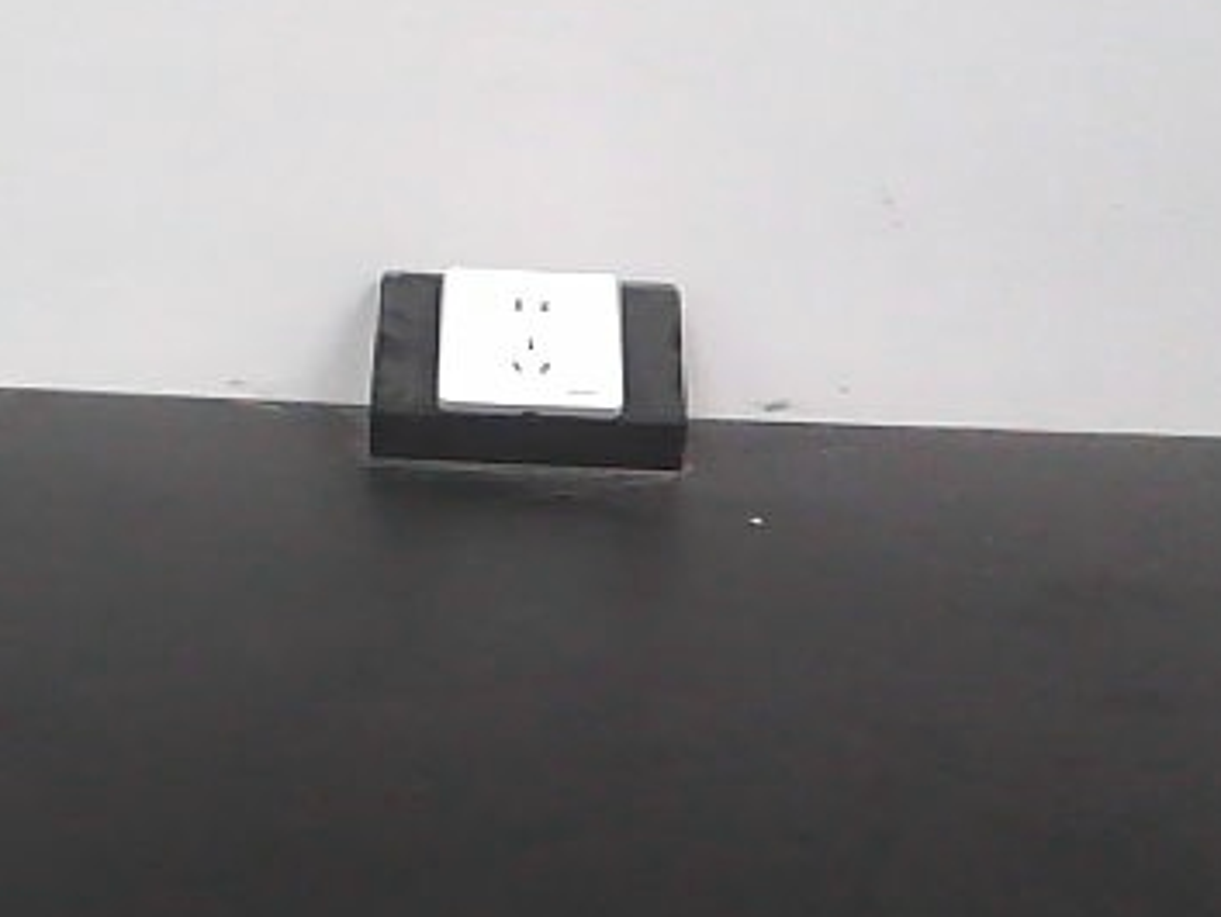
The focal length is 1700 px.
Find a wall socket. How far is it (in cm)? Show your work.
Location: (530, 333)
Edges: (439, 338), (622, 346)
Span in the image = sqrt((622 - 439)^2 + (346 - 338)^2) = 183 px
Actual span ≈ 8.5 cm
Depth = focal length * actual span / span in the image = 1700 * 8.5 / 183 = 79.0 cm
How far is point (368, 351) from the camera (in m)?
0.846
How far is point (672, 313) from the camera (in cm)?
81.2
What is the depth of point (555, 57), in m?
0.785
